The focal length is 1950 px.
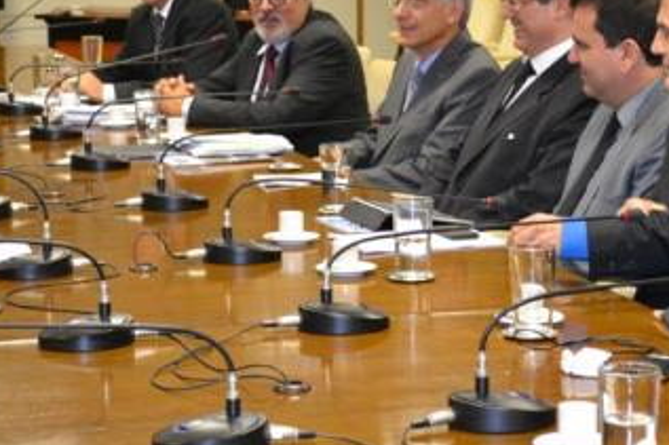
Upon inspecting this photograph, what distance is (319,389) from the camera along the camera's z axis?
2.85 m

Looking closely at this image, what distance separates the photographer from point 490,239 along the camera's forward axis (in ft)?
13.7

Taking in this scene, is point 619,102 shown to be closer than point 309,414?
No

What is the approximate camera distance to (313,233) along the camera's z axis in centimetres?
422

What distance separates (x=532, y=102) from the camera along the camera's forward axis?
5073mm

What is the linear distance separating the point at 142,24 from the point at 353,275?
5.19m

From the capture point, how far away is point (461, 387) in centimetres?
286

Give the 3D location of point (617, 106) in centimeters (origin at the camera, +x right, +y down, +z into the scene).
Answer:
(65, -27, 450)

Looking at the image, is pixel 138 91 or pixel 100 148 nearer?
pixel 100 148

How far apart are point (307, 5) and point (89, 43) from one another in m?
1.43

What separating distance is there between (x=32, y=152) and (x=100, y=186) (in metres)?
0.85

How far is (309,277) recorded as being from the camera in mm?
3737

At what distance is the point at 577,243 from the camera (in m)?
3.81

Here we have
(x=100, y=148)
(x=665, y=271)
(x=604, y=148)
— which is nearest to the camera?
(x=665, y=271)

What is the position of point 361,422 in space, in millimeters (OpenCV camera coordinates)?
(37, 271, 2654)

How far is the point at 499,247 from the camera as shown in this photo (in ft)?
13.3

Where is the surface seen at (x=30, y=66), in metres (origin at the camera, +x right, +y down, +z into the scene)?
(-1.20, -0.62, 7.72)

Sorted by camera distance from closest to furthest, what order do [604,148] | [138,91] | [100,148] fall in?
[604,148] < [100,148] < [138,91]

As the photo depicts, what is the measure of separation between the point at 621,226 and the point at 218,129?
10.4 ft

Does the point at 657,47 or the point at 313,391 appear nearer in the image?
the point at 313,391

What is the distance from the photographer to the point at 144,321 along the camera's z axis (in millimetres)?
3367

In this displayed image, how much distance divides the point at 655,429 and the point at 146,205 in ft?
8.13

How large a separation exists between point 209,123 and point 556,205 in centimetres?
231
